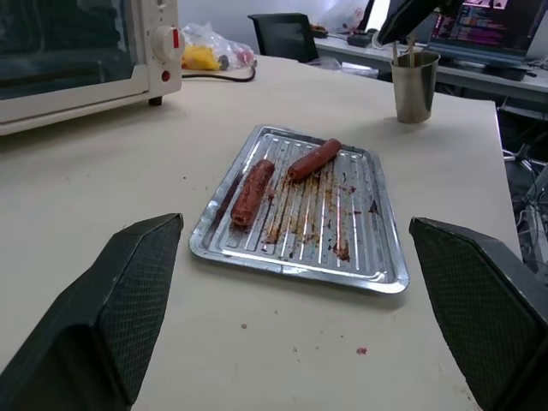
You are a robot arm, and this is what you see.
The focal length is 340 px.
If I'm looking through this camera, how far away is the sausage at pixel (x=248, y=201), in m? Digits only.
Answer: 0.259
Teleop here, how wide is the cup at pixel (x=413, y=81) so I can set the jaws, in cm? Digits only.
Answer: 5.7
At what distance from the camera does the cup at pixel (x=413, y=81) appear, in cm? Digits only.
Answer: 47.7
